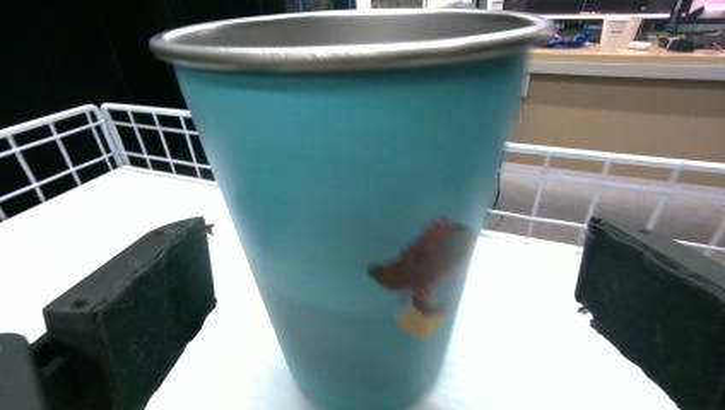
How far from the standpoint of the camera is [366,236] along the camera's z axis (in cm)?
7.3

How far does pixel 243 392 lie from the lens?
0.129 metres

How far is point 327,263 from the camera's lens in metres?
0.077

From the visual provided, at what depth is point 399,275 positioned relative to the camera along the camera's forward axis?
80 mm

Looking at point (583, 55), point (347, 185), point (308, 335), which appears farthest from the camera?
point (583, 55)

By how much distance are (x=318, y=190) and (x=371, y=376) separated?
0.206 feet

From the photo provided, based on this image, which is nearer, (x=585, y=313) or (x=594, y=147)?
(x=585, y=313)

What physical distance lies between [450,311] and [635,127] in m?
1.511

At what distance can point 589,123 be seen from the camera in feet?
4.306

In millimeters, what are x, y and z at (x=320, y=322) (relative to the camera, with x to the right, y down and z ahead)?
(-10, 28, 90)

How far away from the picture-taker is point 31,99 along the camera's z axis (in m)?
0.908

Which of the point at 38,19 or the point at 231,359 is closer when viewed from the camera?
the point at 231,359

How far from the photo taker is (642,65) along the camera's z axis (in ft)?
3.743

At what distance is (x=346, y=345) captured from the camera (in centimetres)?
9.4

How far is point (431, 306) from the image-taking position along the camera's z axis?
92 millimetres

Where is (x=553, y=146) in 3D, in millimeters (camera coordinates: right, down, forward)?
(724, -222, 1402)

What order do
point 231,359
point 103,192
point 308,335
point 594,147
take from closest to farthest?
point 308,335 → point 231,359 → point 103,192 → point 594,147

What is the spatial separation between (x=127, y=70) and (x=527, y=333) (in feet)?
4.295

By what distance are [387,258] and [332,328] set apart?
27 mm

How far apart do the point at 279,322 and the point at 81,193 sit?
9.75 inches

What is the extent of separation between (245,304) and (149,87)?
123.6 cm

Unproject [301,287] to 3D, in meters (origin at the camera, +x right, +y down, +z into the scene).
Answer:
(-0.014, 0.019, 0.084)

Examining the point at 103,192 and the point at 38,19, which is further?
the point at 38,19
